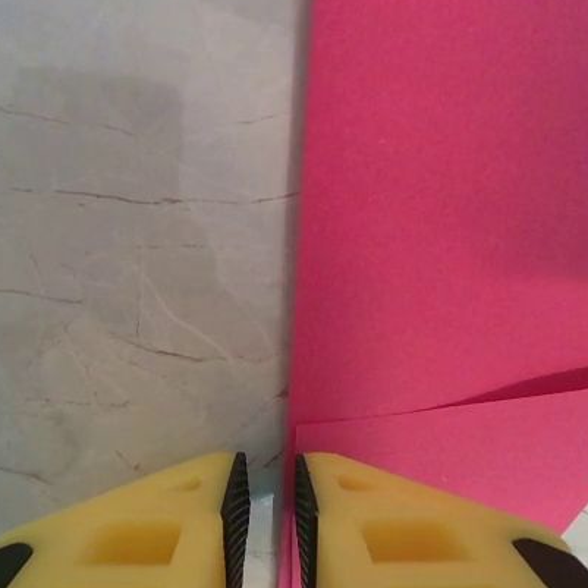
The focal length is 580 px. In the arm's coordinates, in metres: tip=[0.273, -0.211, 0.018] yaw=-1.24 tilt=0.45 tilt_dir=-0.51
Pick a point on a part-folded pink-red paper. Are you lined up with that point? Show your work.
Part-folded pink-red paper: pixel (522, 159)
Going straight down, the gripper lands at: (264, 475)
Offset right in the picture ≈ 0.047 m
Offset up in the picture ≈ 0.051 m
Picture right, in the arm's axes = (cos(yaw), sin(yaw)) = (cos(-1.24), sin(-1.24)) = (0.325, -0.946)
Picture up, in the arm's axes = (-sin(yaw), cos(yaw)) = (0.946, 0.325)
Move = offset right * picture right + offset up * picture up = 0.047 * (0.325, -0.946) + 0.051 * (0.946, 0.325) = (0.064, -0.028) m
Goal = tip + move = (0.273, -0.211) + (0.064, -0.028) = (0.337, -0.239) m
Length of the move = sqrt(0.064^2 + (-0.028)^2) = 0.070 m
Lined up (within 0.02 m)? 0.070 >= 0.02, so no
